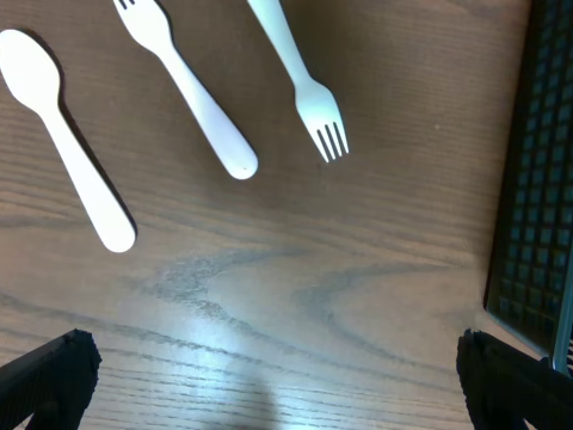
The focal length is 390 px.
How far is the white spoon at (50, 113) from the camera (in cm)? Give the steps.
True size ≈ 16.6 cm
Endpoints: (9, 29), (119, 251)
Apparent size = √((119 − 9)² + (251 − 29)²) = 248 px
Distance = focal length × true size ÷ apparent size = 390 × 16.6 ÷ 248 = 26.1 cm
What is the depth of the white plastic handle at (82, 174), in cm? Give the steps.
True size ≈ 10.8 cm
Endpoints: (45, 113), (127, 250)
Apparent size = √((127 − 45)² + (250 − 113)²) = 160 px
Distance = focal length × true size ÷ apparent size = 390 × 10.8 ÷ 160 = 26.3 cm
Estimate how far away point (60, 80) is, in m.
0.261
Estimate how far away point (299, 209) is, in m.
0.272
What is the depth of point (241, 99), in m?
0.269
